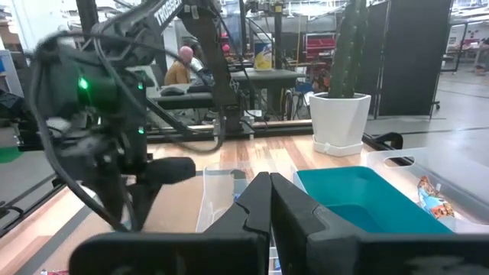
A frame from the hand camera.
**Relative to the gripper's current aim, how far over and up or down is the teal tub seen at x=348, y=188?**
right 16 cm, down 16 cm

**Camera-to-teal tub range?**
~41 cm

